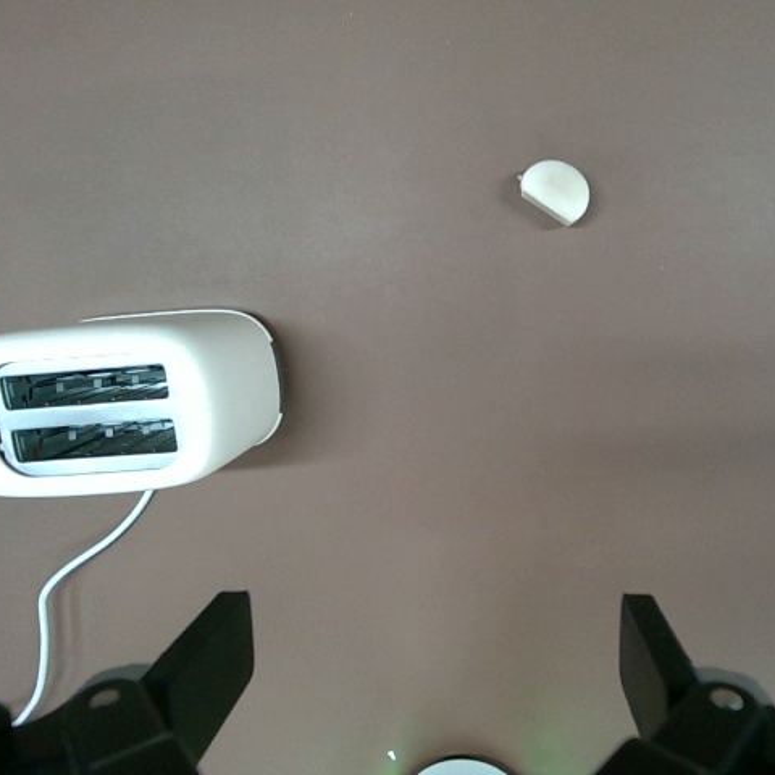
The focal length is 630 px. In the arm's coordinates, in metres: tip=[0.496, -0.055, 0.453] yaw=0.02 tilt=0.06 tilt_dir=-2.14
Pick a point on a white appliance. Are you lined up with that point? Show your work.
White appliance: at (126, 402)
Where the gripper would land: (479, 394)
Gap right in the image ≈ -0.263 m
Gap up in the image ≈ 0.020 m
Image right, in the arm's axes = (cos(yaw), sin(yaw)) = (cos(0.02), sin(0.02)) = (1.000, 0.020)
Image up, in the arm's axes = (-sin(yaw), cos(yaw)) = (-0.020, 1.000)
Move = gap right * image right + gap up * image up = -0.263 * (1.000, 0.020) + 0.020 * (-0.020, 1.000) = (-0.263, 0.015) m
New position = tip + move = (0.496, -0.055) + (-0.263, 0.015) = (0.233, -0.040) m
Length of the move = sqrt((-0.263)^2 + 0.015^2) = 0.263 m
Lined up (within 0.02 m)? 0.263 >= 0.02, so no
